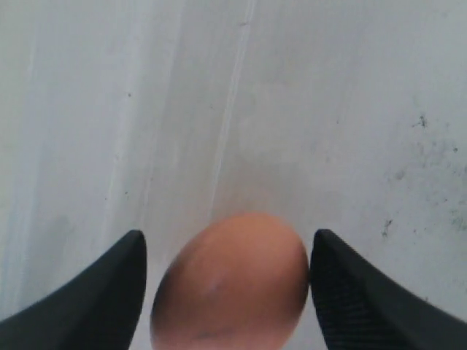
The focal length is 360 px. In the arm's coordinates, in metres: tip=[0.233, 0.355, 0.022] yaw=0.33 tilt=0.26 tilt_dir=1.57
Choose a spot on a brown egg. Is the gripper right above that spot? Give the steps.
Brown egg: at (232, 292)
Where the gripper would land: (230, 254)
Error right in the image ≈ -0.002 m
Error up in the image ≈ -0.002 m
Image right, in the arm's axes = (cos(yaw), sin(yaw)) = (cos(0.33), sin(0.33)) = (0.946, 0.324)
Image up, in the arm's axes = (-sin(yaw), cos(yaw)) = (-0.324, 0.946)
Move = error right · image right + error up · image up = -0.002 · (0.946, 0.324) + (-0.002) · (-0.324, 0.946) = (-0.001, -0.003) m
Goal = tip + move = (0.233, 0.355) + (-0.001, -0.003) = (0.232, 0.352) m
Distance to move = √((-0.001)² + (-0.003)²) = 0.003 m
Lined up (within 0.02 m)? 0.003 < 0.02, so yes
